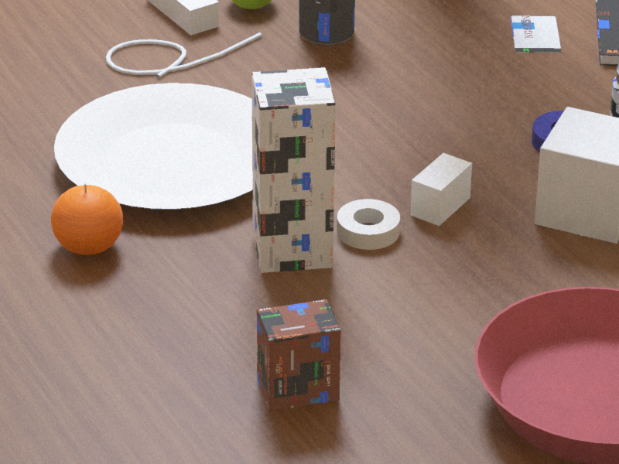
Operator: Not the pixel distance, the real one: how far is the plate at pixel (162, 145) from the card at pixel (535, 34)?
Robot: They're about 0.50 m apart.
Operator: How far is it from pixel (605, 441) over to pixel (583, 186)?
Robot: Estimated: 0.34 m.
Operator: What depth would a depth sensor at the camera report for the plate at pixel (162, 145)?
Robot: Approximately 2.59 m.
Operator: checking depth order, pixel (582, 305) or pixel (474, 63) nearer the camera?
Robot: It looks like pixel (582, 305) is nearer.
